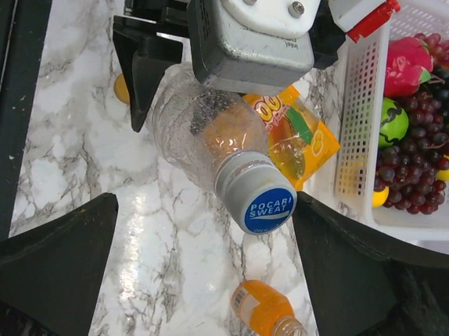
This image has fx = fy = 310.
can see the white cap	True.
